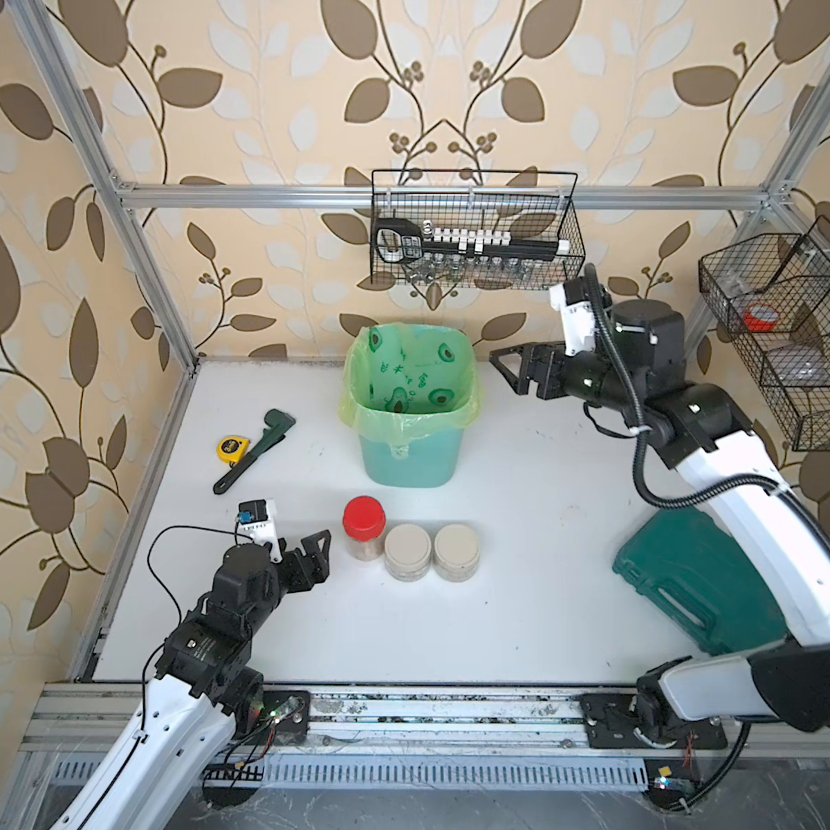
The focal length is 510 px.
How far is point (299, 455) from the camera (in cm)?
106.4
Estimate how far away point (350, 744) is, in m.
0.735
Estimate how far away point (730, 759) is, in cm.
70.0
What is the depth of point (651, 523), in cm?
92.1
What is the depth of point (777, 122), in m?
0.844
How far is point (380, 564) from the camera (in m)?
0.909
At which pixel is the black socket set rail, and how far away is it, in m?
(395, 239), 0.863 m
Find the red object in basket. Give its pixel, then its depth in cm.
(753, 324), 82.4 cm
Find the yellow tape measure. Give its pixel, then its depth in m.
(231, 449), 1.041 m
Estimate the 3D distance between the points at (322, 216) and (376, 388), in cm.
34.6
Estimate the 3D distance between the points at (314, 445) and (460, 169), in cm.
60.4
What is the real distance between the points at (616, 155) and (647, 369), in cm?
56.3
